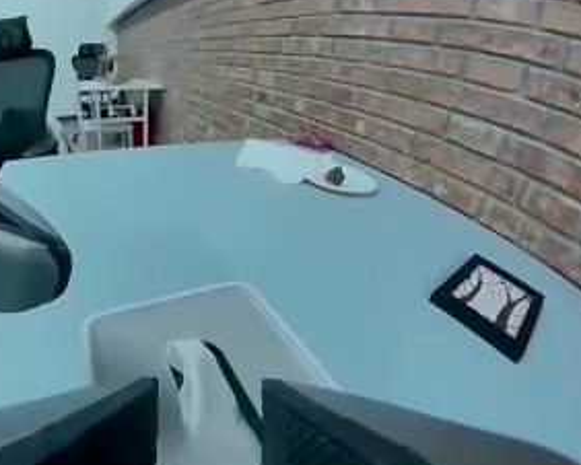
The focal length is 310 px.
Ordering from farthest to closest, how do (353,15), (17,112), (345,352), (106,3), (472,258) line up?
(106,3), (17,112), (353,15), (472,258), (345,352)

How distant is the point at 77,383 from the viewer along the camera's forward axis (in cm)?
16.8

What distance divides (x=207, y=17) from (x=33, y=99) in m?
0.902

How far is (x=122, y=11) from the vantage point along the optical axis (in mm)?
2328

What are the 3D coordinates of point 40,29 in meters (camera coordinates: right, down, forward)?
(-3.093, -2.753, 2.759)

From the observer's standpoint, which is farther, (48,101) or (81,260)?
(48,101)

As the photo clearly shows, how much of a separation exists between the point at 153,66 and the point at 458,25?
233.2 centimetres

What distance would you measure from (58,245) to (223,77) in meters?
1.393

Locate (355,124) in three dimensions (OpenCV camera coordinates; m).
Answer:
(0.170, -0.270, 0.782)

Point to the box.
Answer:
(161, 311)

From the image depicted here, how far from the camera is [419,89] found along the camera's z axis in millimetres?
629

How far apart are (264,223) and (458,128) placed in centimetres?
43.9

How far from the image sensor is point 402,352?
27.5 cm

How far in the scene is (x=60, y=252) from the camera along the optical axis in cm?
8.9

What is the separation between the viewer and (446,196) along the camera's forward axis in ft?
2.074

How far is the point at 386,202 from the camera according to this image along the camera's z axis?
58.0 cm

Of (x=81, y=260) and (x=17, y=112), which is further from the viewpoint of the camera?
(x=17, y=112)

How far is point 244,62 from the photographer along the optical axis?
112.8 cm
